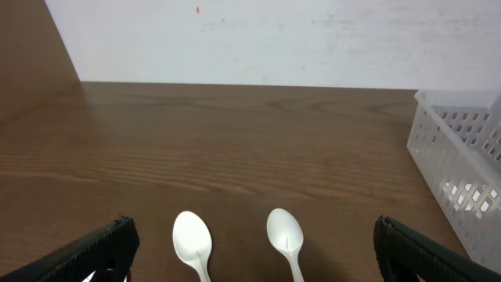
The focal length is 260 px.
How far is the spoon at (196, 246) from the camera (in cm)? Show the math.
Real span ≈ 3.9 cm
Endpoints: (174, 246), (211, 246)
Span in the image = 211 − 174 = 37 px
Depth = focal length × real span / span in the image = 260 × 3.9 / 37 = 27.4 cm
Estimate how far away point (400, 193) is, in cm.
32.0
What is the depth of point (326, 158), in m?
0.38
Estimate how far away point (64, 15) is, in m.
0.57
